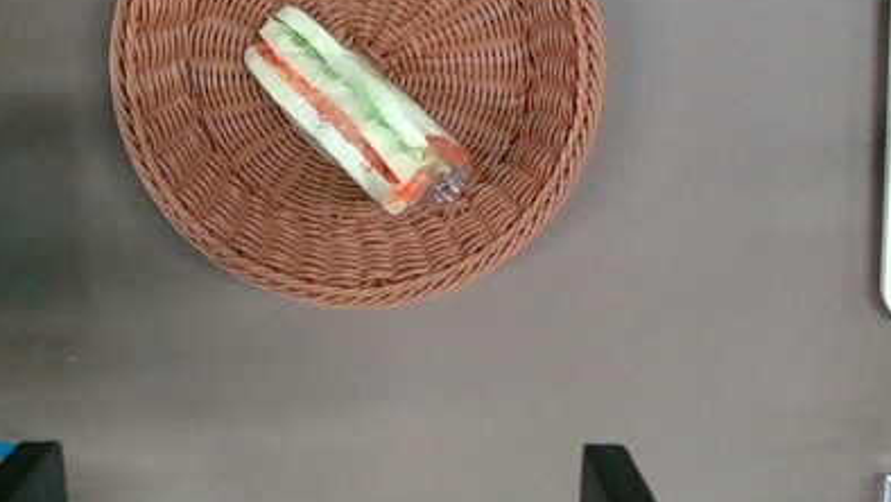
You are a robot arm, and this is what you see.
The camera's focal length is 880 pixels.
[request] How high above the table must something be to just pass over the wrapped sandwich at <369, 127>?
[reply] Its top is 129 mm up.
